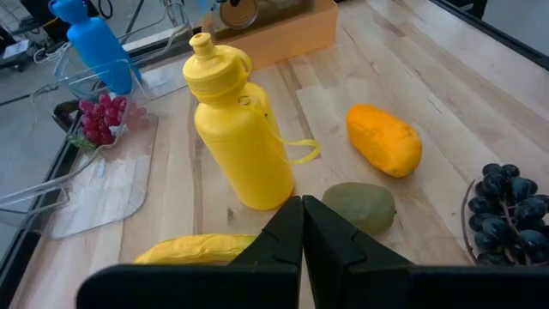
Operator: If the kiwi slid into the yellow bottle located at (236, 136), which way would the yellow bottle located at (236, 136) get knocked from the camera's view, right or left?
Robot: left
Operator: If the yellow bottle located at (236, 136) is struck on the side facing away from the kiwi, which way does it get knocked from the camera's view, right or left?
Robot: right
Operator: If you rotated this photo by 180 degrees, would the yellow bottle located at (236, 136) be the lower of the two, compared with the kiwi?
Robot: yes
